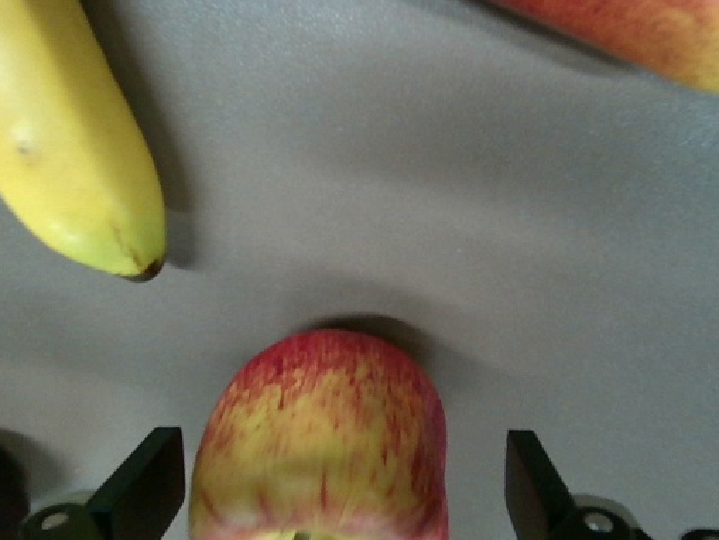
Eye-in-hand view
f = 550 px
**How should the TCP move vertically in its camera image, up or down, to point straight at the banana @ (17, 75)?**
Go up to aim at the banana @ (17, 75).

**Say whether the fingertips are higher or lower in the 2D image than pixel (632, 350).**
The fingertips are lower in the 2D image.

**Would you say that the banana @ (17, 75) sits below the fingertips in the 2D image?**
No.

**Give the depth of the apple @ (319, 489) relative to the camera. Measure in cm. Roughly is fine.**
It's about 12 centimetres away.

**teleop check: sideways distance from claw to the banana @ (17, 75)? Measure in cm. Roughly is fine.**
7 centimetres to the left, roughly.

